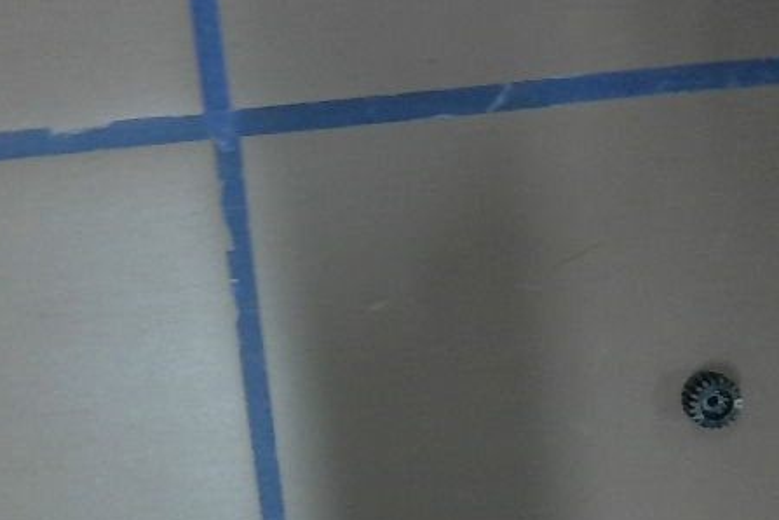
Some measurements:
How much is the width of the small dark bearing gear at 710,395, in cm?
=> 2.5
